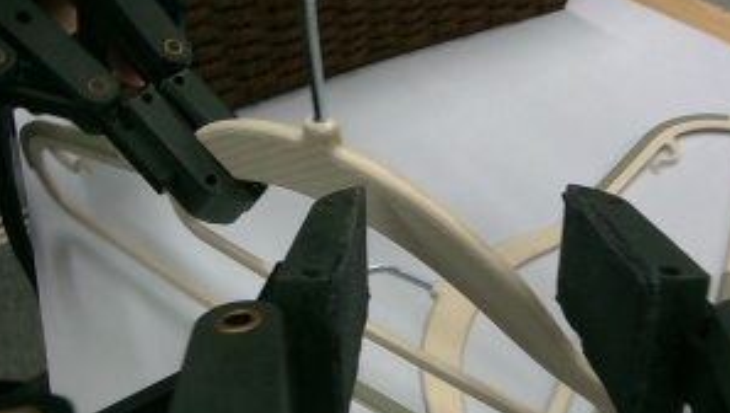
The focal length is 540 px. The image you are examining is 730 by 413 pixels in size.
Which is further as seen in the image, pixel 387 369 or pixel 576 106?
pixel 576 106

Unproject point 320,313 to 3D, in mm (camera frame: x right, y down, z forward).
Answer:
(-6, 14, 73)

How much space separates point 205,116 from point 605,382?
125 mm

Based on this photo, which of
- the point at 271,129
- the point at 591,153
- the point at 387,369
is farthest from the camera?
the point at 591,153

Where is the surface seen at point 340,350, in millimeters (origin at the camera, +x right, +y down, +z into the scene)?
(-3, 20, 75)

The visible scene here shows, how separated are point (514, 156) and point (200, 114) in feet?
0.708

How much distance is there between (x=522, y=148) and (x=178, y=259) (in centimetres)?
20.9

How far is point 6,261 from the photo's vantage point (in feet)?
4.404

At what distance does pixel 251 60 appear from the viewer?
36.3 cm

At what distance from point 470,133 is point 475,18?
5.27 inches

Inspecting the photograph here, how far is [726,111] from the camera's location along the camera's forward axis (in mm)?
333

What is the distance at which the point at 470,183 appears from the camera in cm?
30.8

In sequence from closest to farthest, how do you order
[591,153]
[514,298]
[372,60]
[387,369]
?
[514,298] < [387,369] < [591,153] < [372,60]

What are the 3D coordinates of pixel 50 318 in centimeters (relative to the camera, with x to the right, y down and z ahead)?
(-14.9, 5.3, 27.1)

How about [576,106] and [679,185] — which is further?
[576,106]

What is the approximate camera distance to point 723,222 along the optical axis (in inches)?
10.51

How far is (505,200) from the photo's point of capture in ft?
0.970

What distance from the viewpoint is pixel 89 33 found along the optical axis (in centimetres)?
18.1

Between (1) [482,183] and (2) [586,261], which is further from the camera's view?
(1) [482,183]

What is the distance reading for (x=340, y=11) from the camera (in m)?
0.369

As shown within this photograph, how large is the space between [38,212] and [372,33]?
0.795 ft

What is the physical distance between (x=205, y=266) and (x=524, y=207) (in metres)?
0.173

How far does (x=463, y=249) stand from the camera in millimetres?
126
